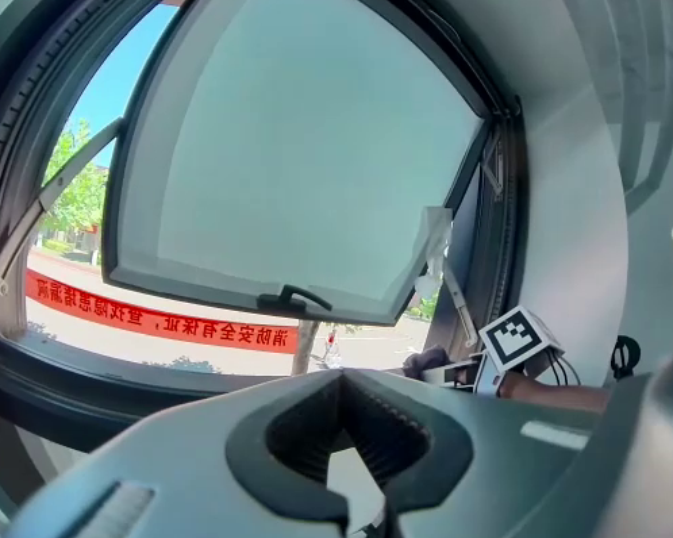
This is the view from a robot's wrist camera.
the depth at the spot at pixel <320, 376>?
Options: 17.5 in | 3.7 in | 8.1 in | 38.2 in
3.7 in
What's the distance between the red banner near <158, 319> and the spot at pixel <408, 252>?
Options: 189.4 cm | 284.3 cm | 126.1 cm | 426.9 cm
426.9 cm
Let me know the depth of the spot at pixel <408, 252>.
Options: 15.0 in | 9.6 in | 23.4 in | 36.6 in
23.4 in
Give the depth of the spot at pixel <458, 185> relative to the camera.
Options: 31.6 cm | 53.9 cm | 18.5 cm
53.9 cm
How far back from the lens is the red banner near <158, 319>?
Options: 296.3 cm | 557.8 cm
296.3 cm
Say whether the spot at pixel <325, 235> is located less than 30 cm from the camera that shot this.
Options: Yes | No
No
